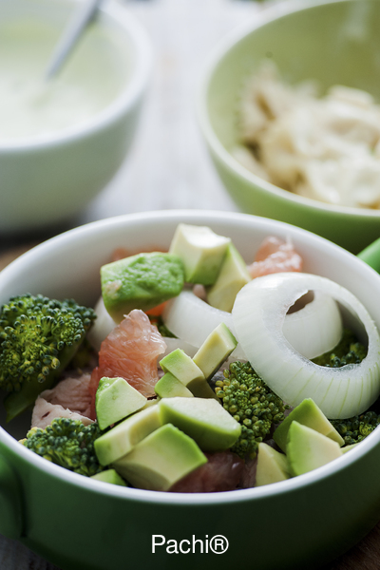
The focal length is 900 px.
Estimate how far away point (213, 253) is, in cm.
32.7
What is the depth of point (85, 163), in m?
0.415
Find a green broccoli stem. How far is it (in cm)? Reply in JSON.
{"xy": [36, 386], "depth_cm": 31.9}
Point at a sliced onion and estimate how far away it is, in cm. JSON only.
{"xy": [295, 325], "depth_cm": 31.1}
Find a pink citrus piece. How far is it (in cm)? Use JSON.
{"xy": [275, 257], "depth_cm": 33.6}
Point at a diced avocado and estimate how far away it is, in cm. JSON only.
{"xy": [161, 460], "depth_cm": 26.9}
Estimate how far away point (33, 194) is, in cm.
41.2
